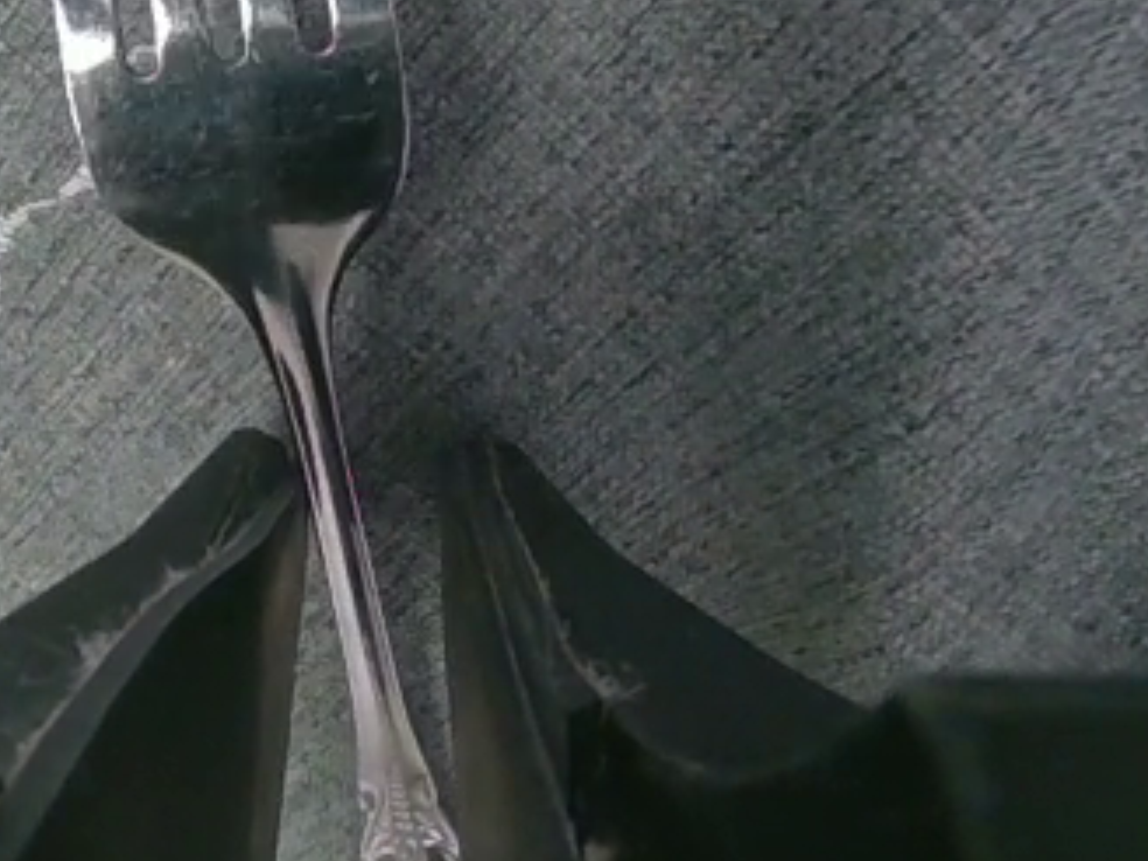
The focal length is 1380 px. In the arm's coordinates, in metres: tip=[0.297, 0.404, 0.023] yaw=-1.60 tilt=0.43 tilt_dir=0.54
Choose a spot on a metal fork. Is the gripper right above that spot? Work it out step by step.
Metal fork: at (250, 155)
Where the gripper would land: (370, 456)
Gap right in the image ≈ -0.007 m
Gap up in the image ≈ 0.039 m
Image right, in the arm's axes = (cos(yaw), sin(yaw)) = (cos(-1.60), sin(-1.60)) = (-0.029, -1.000)
Image up, in the arm's axes = (-sin(yaw), cos(yaw)) = (1.000, -0.029)
Move = gap right × image right + gap up × image up = -0.007 × (-0.029, -1.000) + 0.039 × (1.000, -0.029) = (0.039, 0.006) m
Goal = tip + move = (0.297, 0.404) + (0.039, 0.006) = (0.336, 0.410) m
Length of the move = √(0.039² + 0.006²) = 0.039 m
Lined up (within 0.02 m)? 0.039 ≥ 0.02, so no
